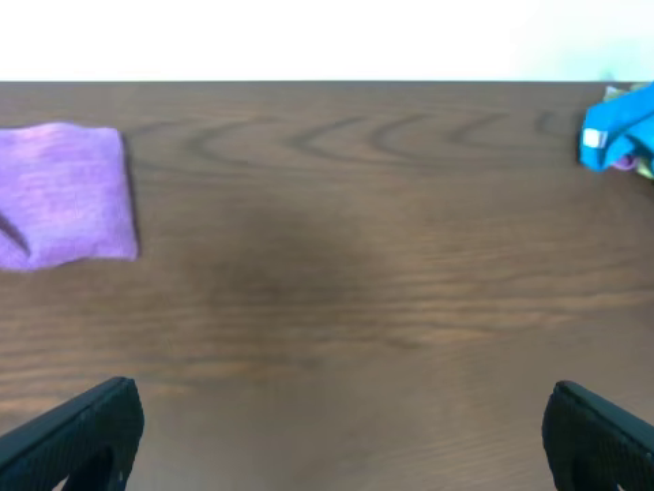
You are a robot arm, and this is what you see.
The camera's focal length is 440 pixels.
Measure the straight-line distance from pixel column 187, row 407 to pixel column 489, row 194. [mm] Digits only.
383
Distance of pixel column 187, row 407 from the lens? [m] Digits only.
0.338
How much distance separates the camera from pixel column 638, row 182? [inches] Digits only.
22.1
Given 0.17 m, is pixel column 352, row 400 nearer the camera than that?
Nope.
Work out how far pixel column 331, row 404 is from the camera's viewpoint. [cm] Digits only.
35.7
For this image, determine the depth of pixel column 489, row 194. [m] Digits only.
0.505
